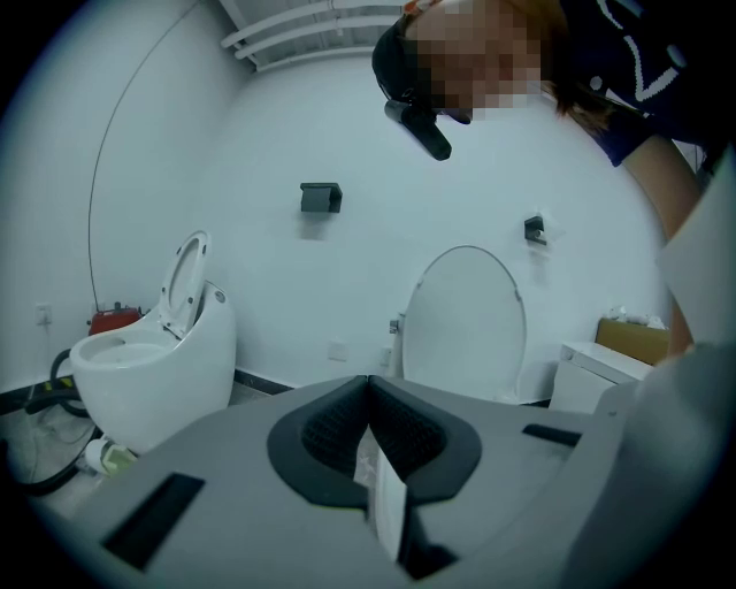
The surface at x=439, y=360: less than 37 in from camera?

yep

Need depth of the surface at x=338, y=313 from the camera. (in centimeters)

82.0 cm

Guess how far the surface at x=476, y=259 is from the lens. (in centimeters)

46.6 cm

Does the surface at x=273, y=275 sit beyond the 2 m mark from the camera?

nope

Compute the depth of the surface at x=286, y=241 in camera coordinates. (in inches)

33.0 in

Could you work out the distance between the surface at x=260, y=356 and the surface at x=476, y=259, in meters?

1.119 m

